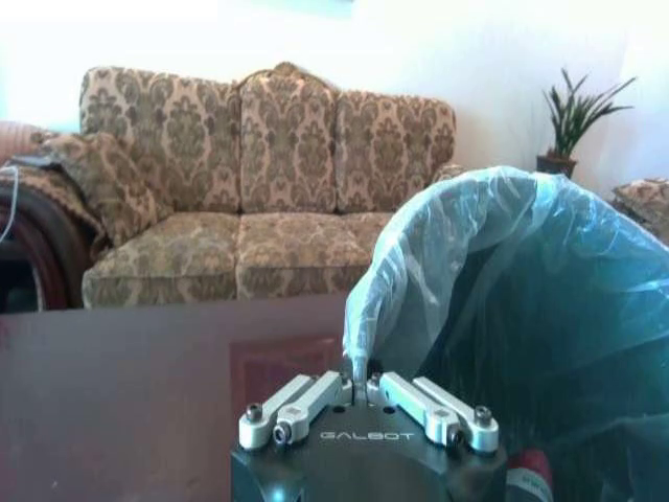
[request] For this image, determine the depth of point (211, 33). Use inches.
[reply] 76.2
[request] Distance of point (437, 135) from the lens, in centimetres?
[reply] 205.3
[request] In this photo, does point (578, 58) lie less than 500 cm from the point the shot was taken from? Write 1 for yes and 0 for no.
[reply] 1
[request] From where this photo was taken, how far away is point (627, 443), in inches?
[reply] 10.4
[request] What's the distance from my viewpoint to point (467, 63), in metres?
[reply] 2.342
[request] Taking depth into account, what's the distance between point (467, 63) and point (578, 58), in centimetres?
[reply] 94.9
